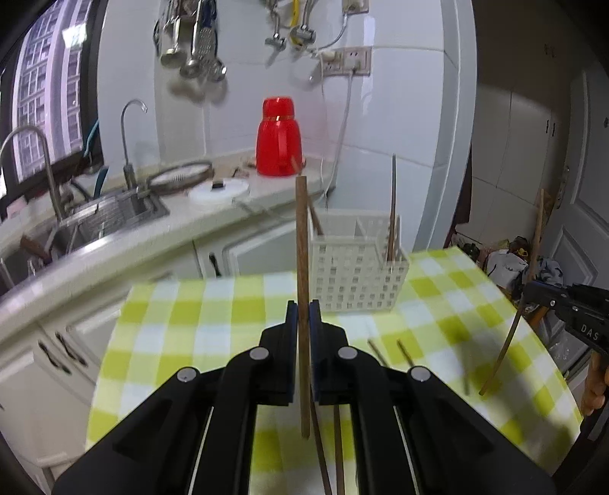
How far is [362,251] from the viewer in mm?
297

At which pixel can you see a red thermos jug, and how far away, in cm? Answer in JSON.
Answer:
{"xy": [279, 138], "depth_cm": 57.0}

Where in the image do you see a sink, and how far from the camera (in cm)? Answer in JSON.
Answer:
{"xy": [114, 213], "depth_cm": 48.3}

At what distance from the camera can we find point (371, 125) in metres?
0.54

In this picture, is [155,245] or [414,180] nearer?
[155,245]

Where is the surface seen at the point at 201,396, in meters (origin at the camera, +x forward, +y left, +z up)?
(0.063, 0.035, -0.050)

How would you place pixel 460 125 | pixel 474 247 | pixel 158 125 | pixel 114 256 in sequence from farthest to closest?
pixel 474 247
pixel 158 125
pixel 460 125
pixel 114 256

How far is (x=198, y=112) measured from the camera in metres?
0.69

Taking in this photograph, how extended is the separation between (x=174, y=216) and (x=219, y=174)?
0.26 metres

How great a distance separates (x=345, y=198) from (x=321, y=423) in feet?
2.05

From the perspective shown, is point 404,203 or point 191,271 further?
point 404,203

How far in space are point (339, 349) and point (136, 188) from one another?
2.715ft

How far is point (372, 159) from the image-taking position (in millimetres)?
588

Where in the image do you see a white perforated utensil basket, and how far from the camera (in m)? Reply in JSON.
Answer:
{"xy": [358, 266], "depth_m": 0.312}

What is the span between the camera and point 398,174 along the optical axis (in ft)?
1.81

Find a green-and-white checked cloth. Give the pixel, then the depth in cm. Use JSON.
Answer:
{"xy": [212, 312], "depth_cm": 36.6}

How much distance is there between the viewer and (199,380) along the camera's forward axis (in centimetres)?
6.5

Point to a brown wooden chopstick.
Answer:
(303, 244)

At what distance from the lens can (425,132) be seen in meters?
0.45

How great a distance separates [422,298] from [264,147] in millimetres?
546

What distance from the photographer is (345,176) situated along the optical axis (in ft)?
2.23

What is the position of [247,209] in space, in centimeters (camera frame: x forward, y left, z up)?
(52.3, 12.7, 9.3)

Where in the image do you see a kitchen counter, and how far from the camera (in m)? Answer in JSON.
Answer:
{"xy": [125, 244], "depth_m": 0.358}
